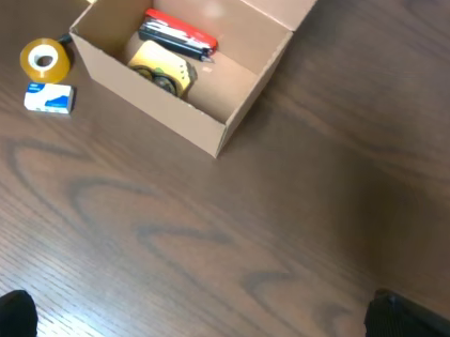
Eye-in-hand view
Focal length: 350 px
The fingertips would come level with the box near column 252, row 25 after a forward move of 14.1 inches.
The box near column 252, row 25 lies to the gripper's right.
